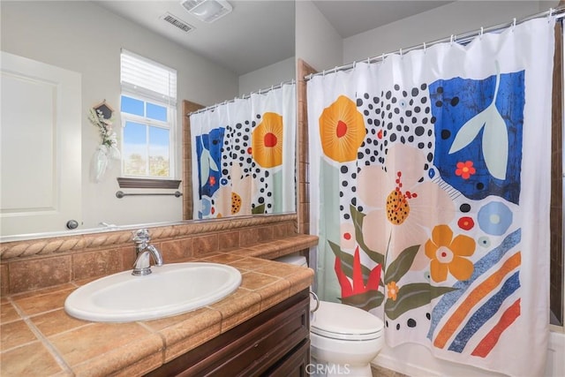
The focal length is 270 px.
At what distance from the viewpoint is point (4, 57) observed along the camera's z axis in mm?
752

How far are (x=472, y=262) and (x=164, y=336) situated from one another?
1480 mm

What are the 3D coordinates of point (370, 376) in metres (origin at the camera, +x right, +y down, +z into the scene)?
(0.43, 0.93, 1.32)

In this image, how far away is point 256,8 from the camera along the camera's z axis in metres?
1.55

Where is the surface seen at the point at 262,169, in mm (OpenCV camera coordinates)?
(-133, -131, 1794)

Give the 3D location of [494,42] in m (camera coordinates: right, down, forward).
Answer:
(1.06, -0.73, 1.33)

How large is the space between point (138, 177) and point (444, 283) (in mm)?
1596

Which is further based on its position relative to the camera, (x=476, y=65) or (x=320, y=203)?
(x=320, y=203)

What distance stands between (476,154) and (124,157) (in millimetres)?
1634

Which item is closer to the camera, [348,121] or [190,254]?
[190,254]

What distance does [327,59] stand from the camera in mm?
2238

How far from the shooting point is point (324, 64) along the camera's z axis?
7.11 feet

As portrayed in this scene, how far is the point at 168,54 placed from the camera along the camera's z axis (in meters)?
1.16

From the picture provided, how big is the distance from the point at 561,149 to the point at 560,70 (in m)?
0.41

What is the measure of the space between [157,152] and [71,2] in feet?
1.77

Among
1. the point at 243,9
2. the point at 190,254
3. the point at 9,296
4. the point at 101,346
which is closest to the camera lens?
the point at 101,346

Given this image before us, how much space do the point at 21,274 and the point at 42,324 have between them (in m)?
0.30

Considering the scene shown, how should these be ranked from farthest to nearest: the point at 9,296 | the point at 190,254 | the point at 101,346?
the point at 190,254
the point at 9,296
the point at 101,346

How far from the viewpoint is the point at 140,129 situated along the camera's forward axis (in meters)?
1.05

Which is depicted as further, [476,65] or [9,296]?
[476,65]

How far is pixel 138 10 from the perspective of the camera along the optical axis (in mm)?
1056

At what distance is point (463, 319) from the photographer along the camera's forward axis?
1405mm

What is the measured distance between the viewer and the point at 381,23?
2.31 meters
